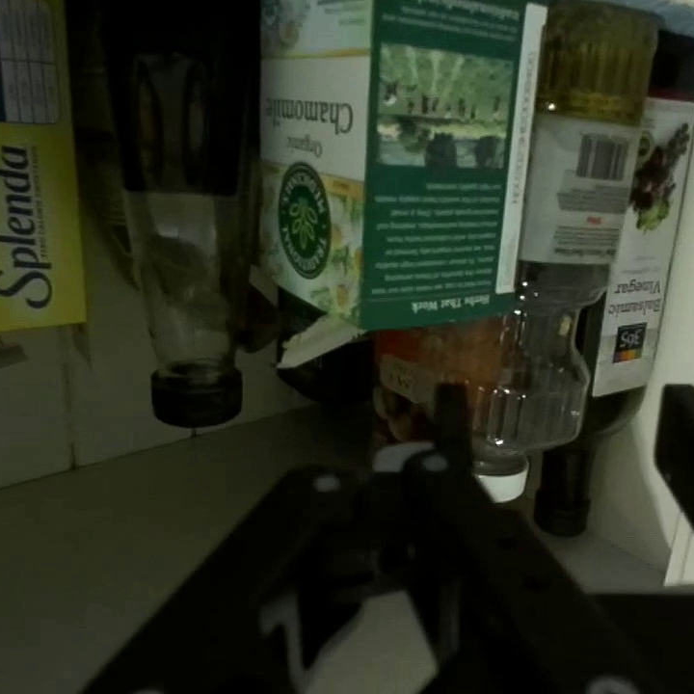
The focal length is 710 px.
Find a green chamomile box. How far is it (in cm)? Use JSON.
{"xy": [398, 75], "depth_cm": 21.5}
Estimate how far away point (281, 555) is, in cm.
9.9
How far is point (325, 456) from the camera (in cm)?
51.1
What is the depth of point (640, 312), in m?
0.365
